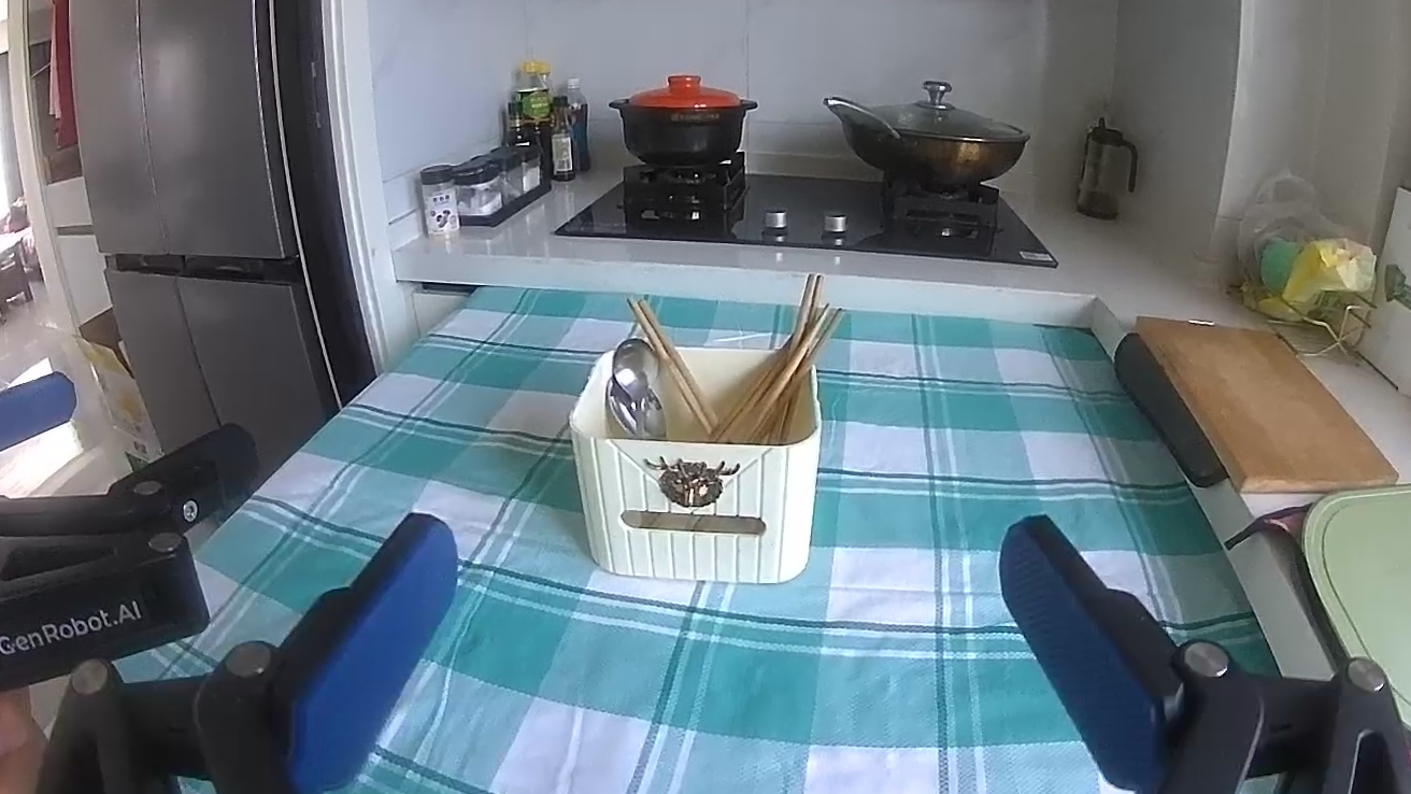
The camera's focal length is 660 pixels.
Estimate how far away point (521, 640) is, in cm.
39.9
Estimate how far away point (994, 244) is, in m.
0.965
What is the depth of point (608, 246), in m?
0.945
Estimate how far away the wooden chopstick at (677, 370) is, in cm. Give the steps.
Physical span ≈ 11.9 cm
Edges: (634, 299), (712, 428)
Span in pixels = √((712 − 634)² + (428 − 299)²) = 151 px
Depth = focal length × physical span ÷ span in pixels = 660 × 11.9 ÷ 151 = 52.0 cm
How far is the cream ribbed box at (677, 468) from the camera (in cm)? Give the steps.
Physical span ≈ 15.7 cm
Edges: (575, 460), (814, 480)
Span in pixels = √((814 − 575)² + (480 − 460)²) = 240 px
Depth = focal length × physical span ÷ span in pixels = 660 × 15.7 ÷ 240 = 43.2 cm
